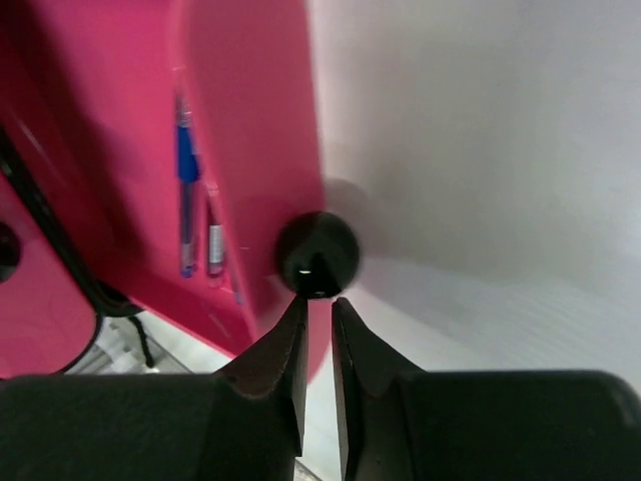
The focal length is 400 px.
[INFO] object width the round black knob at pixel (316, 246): 2.6 cm
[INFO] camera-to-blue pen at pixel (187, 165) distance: 16.0 cm
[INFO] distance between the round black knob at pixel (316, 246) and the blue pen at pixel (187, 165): 7.8 cm
